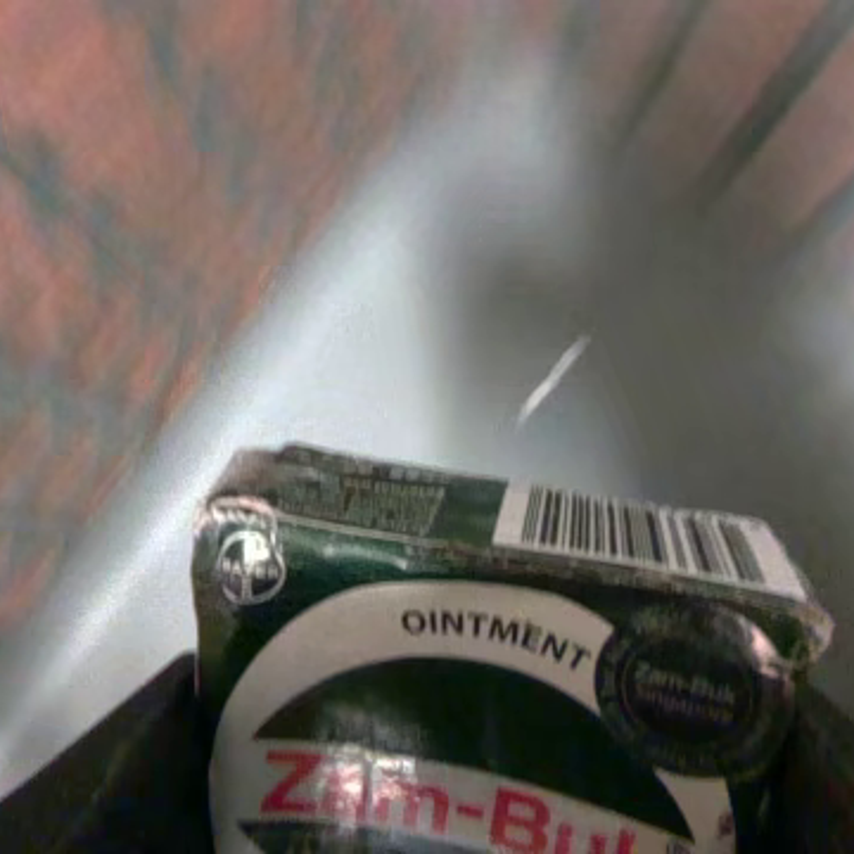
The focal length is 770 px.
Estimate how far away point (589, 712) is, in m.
0.074
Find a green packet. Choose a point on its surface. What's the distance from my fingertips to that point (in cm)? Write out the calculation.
Where the fingertips would meet: pixel (446, 701), depth ≈ 9.5 cm
Green packet: pixel (508, 655), depth ≈ 7.4 cm
Forward = object depth − fingertip depth = 7.4 − 9.5 = -2.1 cm
Right of the fingertips ≈ 0.6 cm
Down from the fingertips ≈ -1.2 cm
Total distance = √(forward² + right² + down²) = √((-2.1)² + 0.6² + (-1.2)²) = 2.5 cm
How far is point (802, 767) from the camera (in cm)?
7.0
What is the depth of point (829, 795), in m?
0.066
